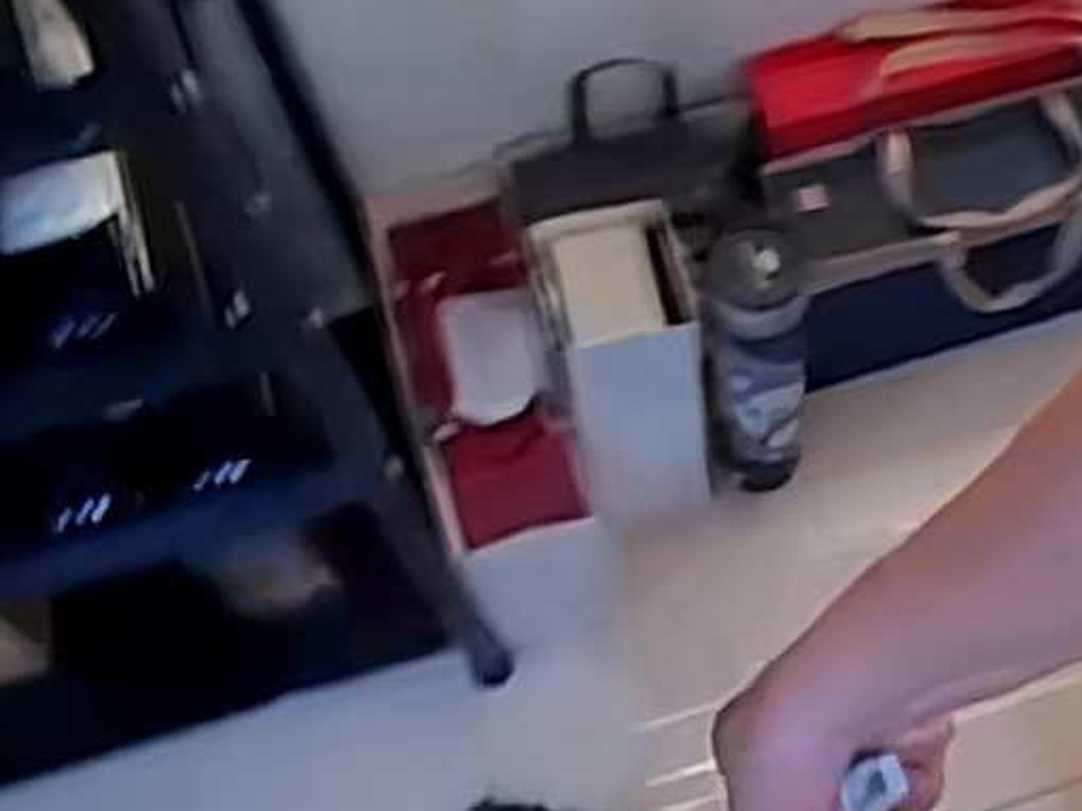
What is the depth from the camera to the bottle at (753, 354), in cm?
131.1
